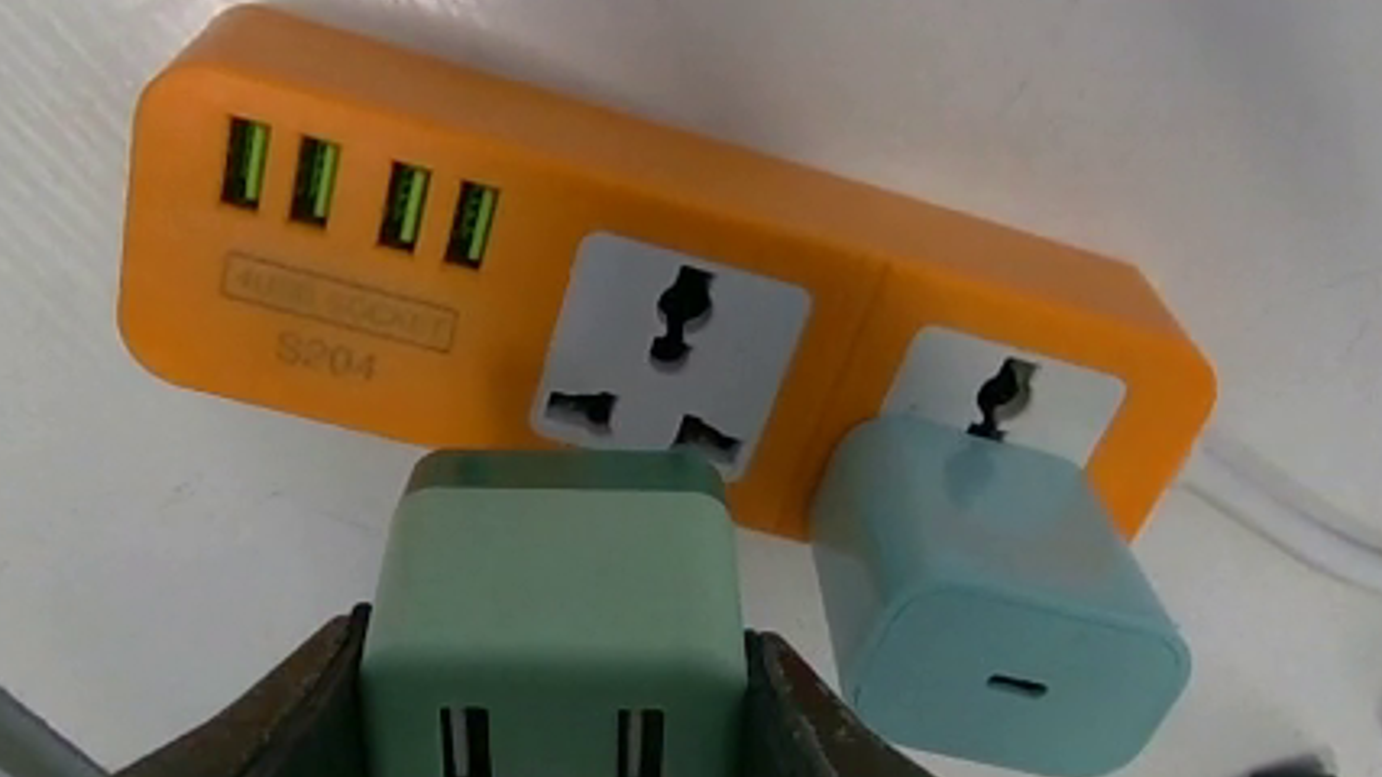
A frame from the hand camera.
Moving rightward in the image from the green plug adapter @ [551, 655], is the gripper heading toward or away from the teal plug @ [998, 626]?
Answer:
toward
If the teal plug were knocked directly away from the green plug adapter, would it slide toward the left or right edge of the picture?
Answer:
right
